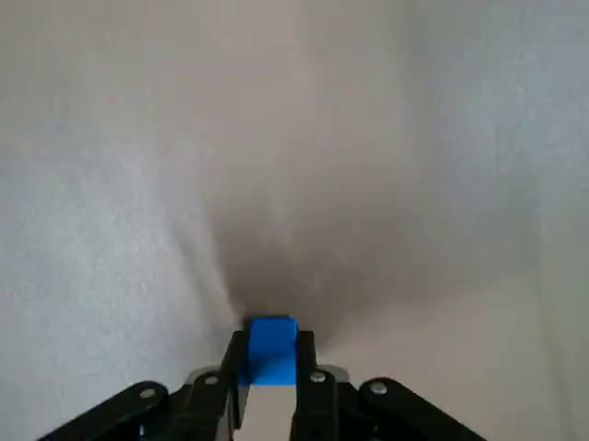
Q: Let me check the distance from the held blue cube at (272, 348) to point (186, 288). Answer in a sentence.
A: The held blue cube at (272, 348) and point (186, 288) are 46 mm apart.
Q: Depth order question: does the held blue cube at (272, 348) come after point (283, 406) going away from the camera?
A: nope
Q: Need depth of point (219, 282) from the camera. Answer in a sentence.
A: From where the picture was taken, point (219, 282) is about 152 mm away.
Q: Depth estimate for point (364, 186), please. Answer in a sentence.
A: As far as I can tell, point (364, 186) is 144 mm from the camera.
Q: please estimate depth for point (17, 100)
Answer in a sentence.
A: The depth of point (17, 100) is 132 mm.
Q: What's the distance from my viewpoint to point (463, 97)? Answer in a sentence.
A: The camera sees point (463, 97) at a depth of 137 mm.
Q: Point (244, 49) — depth? Answer in a sentence.
A: Looking through the camera, point (244, 49) is about 130 mm away.
